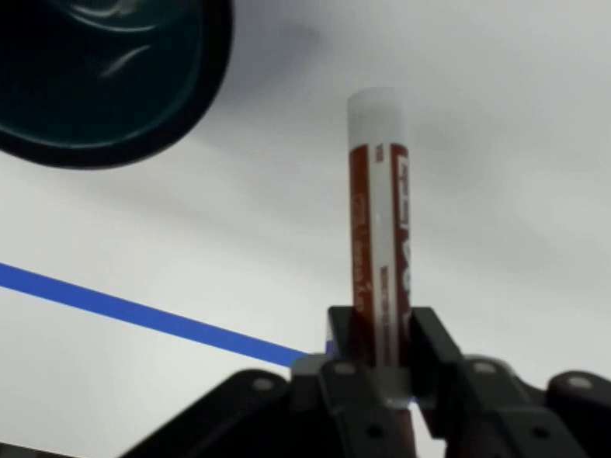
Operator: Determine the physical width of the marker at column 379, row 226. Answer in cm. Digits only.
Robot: 1.7
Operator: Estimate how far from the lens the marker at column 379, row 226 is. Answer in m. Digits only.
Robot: 0.165
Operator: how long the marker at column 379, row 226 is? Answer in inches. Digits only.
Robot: 3.3
